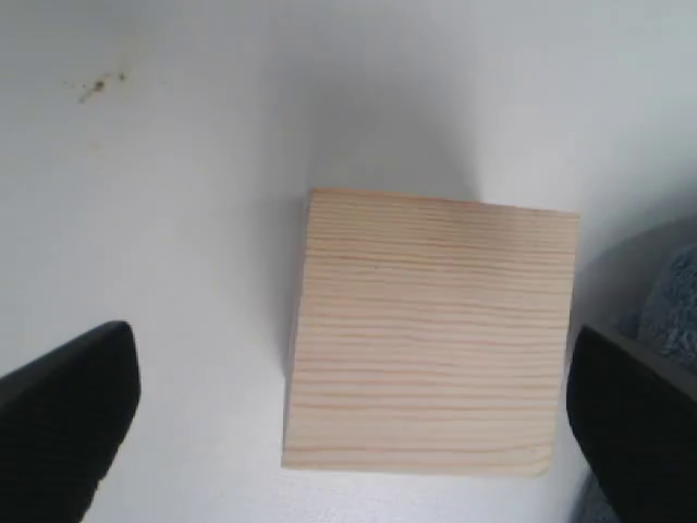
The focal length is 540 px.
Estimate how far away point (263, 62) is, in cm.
22.3
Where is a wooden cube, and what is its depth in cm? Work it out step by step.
Pixel: (430, 338)
Opposite edges: (415, 471), (443, 200)
Apparent span = sqrt((443 - 415)^2 + (471 - 200)^2) = 272 px
Physical span ≈ 7.5 cm
Depth = focal length * physical span / apparent span = 540 * 7.5 / 272 = 14.9 cm
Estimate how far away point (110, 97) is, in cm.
21.6
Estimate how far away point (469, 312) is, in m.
0.15
